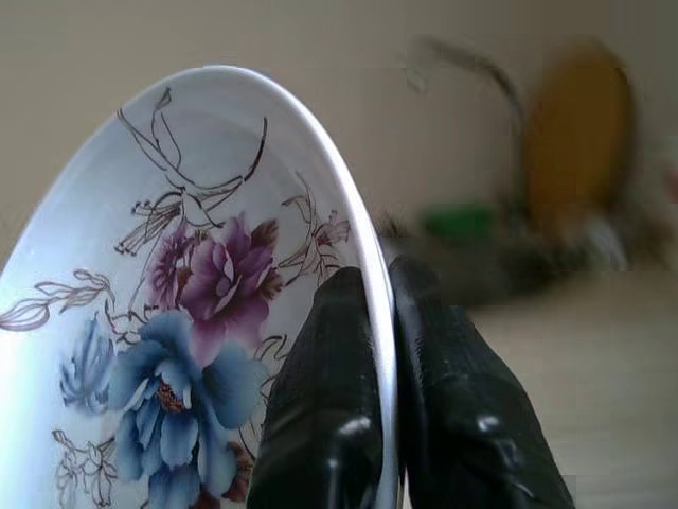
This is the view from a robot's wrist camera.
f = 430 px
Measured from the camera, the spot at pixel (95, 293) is 174 mm away.
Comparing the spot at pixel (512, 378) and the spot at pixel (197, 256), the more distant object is the spot at pixel (197, 256).
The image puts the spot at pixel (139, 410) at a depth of 144 mm.
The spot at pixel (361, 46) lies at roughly 826 mm from the camera.
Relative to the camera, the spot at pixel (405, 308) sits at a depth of 72 mm.
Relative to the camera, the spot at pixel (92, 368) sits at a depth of 166 mm.
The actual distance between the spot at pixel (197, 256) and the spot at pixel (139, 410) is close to 55 mm.
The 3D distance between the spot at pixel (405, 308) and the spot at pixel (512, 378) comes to 19 mm.
